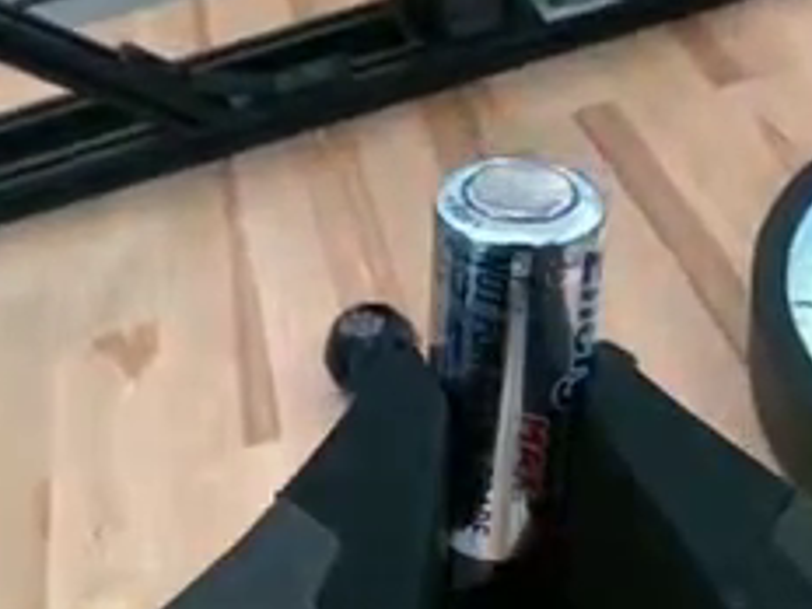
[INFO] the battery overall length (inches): 1.4
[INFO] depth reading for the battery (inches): 3.7
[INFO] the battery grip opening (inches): 0.5
